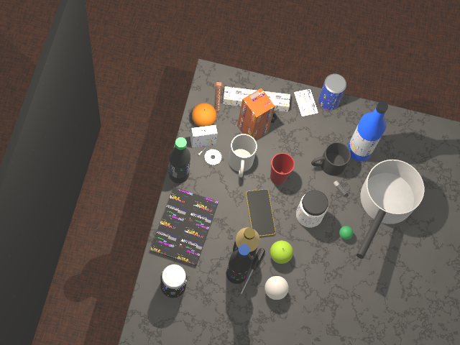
> distance camera the bottle at (179, 162)
(in cm)
251
> How far away from the viewer does the jar at (173, 281) sit in cm?
243
> Where along the depth axis is the box at (256, 114), counting from the camera in cm?
255
> how far apart point (164, 263) and the jar at (173, 281)
(in cm)
14
